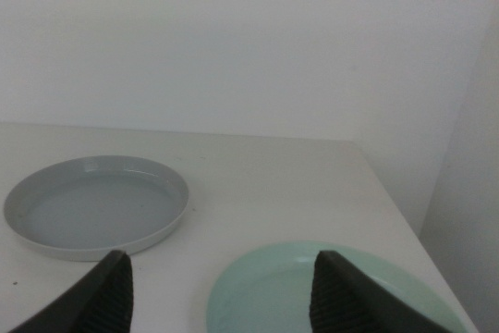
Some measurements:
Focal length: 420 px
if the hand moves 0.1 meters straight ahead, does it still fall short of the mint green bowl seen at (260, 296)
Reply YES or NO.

YES

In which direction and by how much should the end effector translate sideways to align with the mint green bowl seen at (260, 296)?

The horizontal offset in the image from the tool tip to the mint green bowl seen at (260, 296) is 1.5 inches to the right.

